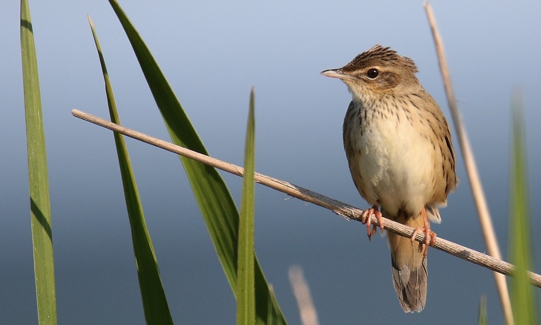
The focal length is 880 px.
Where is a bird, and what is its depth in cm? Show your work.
Location: (396, 158)
Endpoints: (377, 46), (422, 308)
Size in the image = √((422 - 377)² + (308 - 46)²) = 266 px
Physical size ≈ 10.5 cm
Distance from the camera = focal length × physical size / size in the image = 880 × 10.5 / 266 = 34.7 cm
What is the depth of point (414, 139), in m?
0.337
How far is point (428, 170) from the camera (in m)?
0.345
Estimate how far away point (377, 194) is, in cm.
35.7
